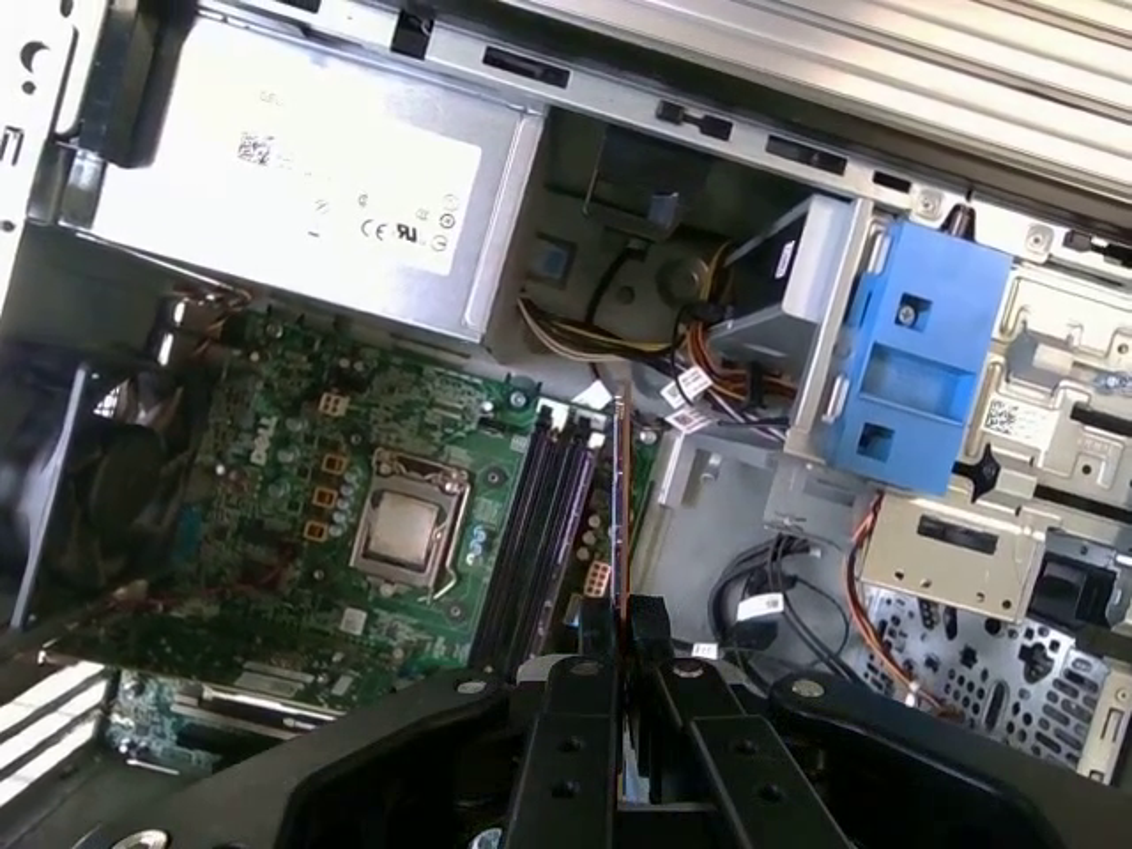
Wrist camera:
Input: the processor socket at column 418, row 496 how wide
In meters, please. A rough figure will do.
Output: My estimate is 0.05 meters.
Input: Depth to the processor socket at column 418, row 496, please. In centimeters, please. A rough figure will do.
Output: 37 centimeters.
